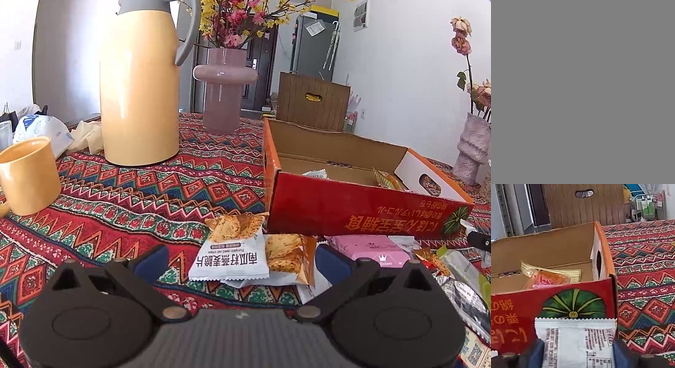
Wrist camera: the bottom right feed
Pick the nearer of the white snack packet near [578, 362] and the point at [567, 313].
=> the white snack packet near [578, 362]
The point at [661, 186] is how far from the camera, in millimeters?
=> approx. 1939 millimeters
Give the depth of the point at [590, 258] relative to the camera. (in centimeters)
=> approx. 42.1 centimeters
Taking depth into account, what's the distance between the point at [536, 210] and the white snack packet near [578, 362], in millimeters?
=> approx. 4907 millimeters
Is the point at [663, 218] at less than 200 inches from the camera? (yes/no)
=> yes
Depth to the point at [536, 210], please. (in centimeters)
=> approx. 473.9 centimeters
